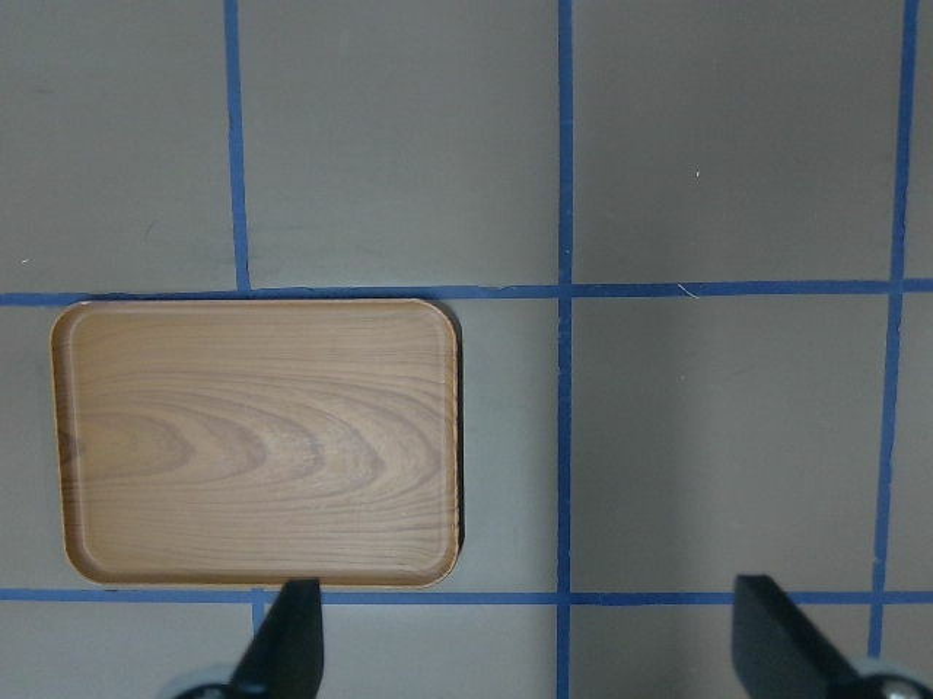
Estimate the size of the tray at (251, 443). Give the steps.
Physical span ~ 31.4 cm
Edge pixels: (59, 443), (458, 443)
Apparent span = 458 - 59 = 399 px
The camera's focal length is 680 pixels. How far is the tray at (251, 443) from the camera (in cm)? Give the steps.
Depth = focal length * physical span / apparent span = 680 * 31.4 / 399 = 53.5 cm
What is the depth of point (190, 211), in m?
0.512
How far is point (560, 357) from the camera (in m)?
0.512
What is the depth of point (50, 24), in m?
0.500
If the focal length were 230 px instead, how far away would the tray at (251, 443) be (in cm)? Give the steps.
Depth = focal length * physical span / apparent span = 230 * 31.4 / 399 = 18.1 cm
